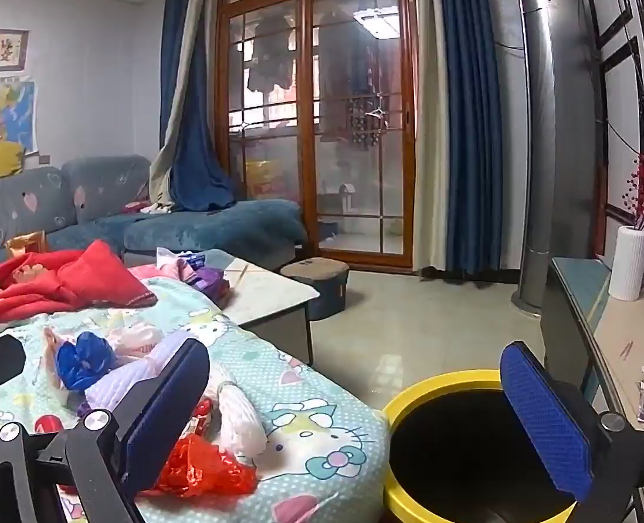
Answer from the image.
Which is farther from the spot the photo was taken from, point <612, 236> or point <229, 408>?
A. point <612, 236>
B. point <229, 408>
A. point <612, 236>
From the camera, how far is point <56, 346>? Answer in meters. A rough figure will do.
0.3 m.
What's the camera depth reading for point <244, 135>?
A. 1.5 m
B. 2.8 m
B. 2.8 m
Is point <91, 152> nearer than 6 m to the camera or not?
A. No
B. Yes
B. Yes
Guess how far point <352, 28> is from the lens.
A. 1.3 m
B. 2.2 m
B. 2.2 m
